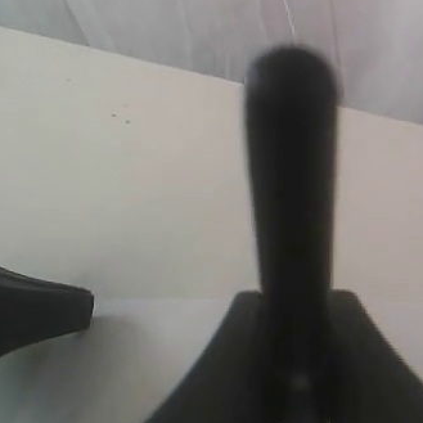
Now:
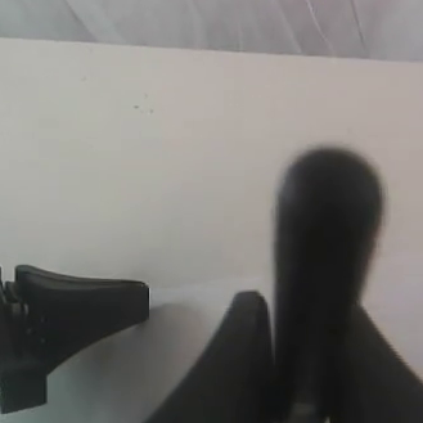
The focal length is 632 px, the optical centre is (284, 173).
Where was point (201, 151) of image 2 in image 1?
[169, 169]
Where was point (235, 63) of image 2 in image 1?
[217, 89]
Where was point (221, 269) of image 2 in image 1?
[168, 288]
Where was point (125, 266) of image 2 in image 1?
[75, 271]
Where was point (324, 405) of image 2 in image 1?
on the gripper
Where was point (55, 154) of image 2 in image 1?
[26, 150]
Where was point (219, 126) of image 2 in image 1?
[190, 148]
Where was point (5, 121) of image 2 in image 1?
out of view
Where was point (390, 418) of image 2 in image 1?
on the gripper
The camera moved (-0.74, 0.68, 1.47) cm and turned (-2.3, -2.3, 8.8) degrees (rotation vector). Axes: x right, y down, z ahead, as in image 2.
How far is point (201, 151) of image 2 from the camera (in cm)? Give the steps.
Same point in image 1: (169, 169)
Lens distortion: small
Corrected for the turn = (169, 169) rotated by (2.3, 2.3, -8.8) degrees = (194, 159)
Disparity in y = 159 − 151 = 8 px, too small to triangulate
Depth ≈ 49.3 cm
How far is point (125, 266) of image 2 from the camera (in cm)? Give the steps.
Same point in image 1: (75, 271)
Lens distortion: small
Corrected for the turn = (75, 271) rotated by (2.3, 2.3, -8.8) degrees = (119, 273)
Disparity in y = 273 − 266 = 7 px, too small to triangulate
Depth ≈ 43.6 cm
